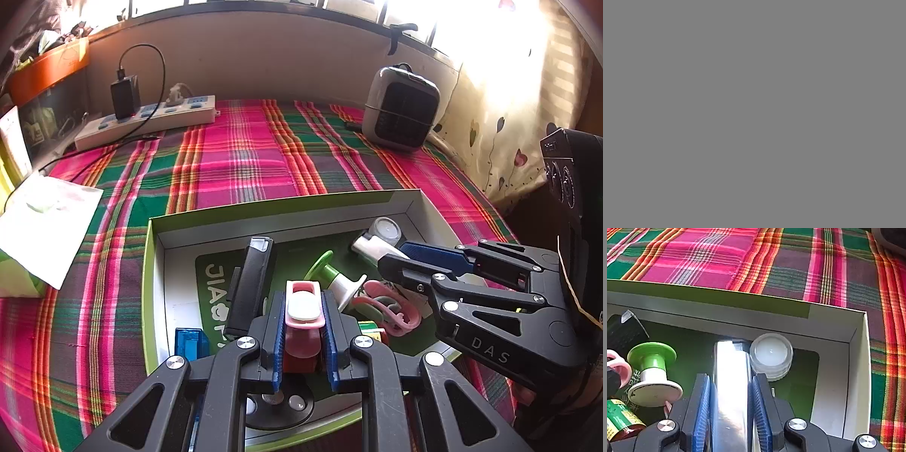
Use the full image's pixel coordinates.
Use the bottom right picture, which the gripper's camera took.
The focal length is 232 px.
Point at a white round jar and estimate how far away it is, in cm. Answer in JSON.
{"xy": [772, 354], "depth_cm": 14.0}
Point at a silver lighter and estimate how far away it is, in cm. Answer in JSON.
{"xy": [730, 401], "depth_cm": 11.2}
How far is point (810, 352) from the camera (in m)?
0.156
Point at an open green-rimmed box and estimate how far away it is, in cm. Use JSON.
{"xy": [856, 356], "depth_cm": 13.2}
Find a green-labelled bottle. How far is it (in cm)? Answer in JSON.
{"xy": [612, 418], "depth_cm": 11.0}
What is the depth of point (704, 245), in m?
0.264
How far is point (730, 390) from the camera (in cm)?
11.7
